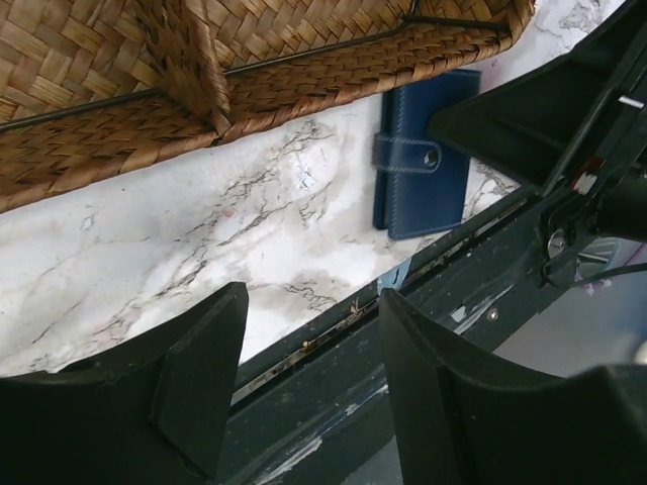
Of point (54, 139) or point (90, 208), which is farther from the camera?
point (90, 208)

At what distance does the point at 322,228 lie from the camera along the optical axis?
245 mm

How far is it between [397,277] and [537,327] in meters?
0.212

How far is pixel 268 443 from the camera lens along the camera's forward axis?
27.1 centimetres

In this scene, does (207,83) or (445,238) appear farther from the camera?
(445,238)

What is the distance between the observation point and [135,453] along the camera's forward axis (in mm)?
67

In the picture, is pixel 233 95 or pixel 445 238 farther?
pixel 445 238

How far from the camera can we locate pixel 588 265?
437mm

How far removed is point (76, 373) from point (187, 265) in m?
0.144

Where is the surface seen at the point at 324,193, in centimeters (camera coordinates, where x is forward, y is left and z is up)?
(23.8, 0.1, 3.2)

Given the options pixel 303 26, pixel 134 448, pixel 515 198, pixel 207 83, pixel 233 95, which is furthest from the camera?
pixel 515 198

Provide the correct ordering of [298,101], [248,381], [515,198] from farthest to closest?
[515,198], [248,381], [298,101]

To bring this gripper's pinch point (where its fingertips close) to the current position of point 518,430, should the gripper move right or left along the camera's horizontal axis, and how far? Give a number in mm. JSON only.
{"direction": "right", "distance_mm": 30}

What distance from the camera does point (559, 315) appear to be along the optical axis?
44.3 cm

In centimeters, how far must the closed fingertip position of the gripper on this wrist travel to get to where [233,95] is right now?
8.9

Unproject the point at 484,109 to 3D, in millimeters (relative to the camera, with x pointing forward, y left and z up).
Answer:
(216, -87, 76)

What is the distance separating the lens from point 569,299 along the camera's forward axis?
0.444 m

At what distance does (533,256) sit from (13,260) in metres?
0.395

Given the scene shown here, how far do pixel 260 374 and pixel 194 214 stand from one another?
11.5 centimetres

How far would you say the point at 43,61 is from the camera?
14.9 centimetres

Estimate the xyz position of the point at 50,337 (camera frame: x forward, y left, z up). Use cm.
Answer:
(18.1, 12.8, -4.2)

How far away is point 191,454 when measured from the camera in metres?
0.093

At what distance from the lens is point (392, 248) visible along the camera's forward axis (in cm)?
28.0

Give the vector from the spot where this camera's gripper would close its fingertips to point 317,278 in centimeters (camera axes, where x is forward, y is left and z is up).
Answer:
(10.4, -0.1, -0.1)

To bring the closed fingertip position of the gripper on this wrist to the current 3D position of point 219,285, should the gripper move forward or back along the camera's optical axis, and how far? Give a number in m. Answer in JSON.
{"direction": "forward", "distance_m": 0.070}

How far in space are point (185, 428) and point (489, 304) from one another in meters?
0.328

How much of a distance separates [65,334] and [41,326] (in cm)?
1.0
